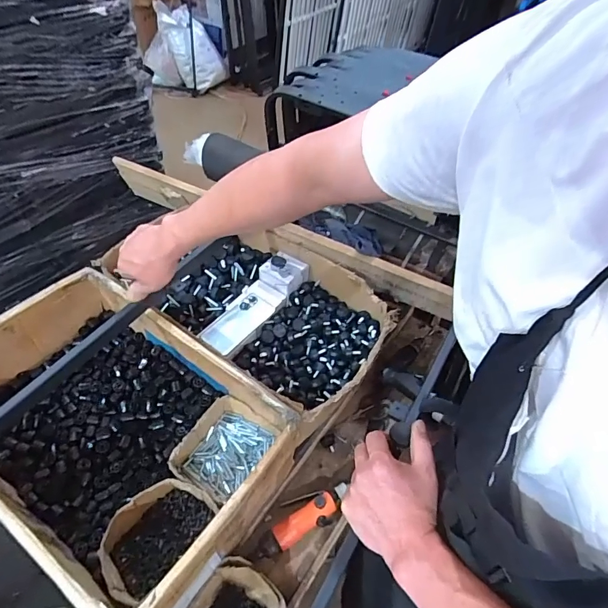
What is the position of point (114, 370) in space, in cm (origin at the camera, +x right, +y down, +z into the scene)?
(-36.6, 12.8, 80.7)

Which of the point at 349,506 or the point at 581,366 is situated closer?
the point at 581,366

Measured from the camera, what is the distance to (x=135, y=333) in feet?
2.800

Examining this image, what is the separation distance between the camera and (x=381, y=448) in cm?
49.7

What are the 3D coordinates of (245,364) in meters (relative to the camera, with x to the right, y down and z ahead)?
(-0.115, 0.118, 0.819)

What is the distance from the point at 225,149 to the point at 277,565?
3.247ft

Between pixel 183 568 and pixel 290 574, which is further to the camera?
pixel 290 574

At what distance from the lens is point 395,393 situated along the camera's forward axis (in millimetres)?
887

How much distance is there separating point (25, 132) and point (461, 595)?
1446mm

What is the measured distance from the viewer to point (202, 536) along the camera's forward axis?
1.736 feet

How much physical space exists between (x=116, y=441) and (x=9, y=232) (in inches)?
37.93

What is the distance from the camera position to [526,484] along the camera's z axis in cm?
32.5

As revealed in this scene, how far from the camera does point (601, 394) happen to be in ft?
0.873

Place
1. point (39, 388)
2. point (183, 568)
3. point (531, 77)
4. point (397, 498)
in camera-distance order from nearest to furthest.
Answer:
point (531, 77) → point (397, 498) → point (183, 568) → point (39, 388)

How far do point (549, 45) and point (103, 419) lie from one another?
822 mm

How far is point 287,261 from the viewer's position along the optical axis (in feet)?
3.050

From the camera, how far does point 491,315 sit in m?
0.340

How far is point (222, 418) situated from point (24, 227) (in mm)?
1038

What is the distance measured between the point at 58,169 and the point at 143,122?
1.084ft

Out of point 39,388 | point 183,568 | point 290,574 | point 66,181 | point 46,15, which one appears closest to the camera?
point 183,568

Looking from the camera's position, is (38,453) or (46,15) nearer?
(38,453)

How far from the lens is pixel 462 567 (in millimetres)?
408

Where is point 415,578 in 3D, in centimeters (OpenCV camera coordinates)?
(11.2, 27.5, 41.9)
